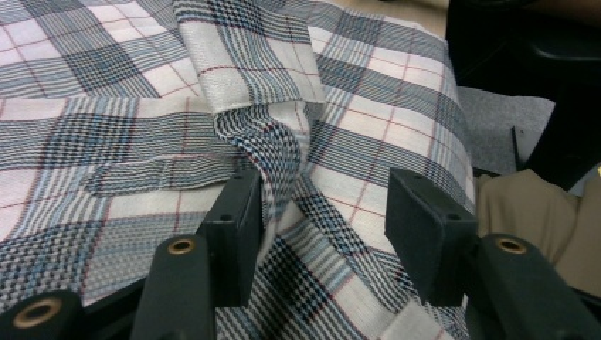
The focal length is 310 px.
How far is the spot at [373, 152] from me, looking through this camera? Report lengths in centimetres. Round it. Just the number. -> 19
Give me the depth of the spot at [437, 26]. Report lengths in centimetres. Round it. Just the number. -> 31
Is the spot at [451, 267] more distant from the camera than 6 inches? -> no
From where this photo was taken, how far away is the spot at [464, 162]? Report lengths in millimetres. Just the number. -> 209
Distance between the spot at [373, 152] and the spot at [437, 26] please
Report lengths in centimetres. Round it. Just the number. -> 20
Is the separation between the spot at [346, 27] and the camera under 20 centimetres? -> no
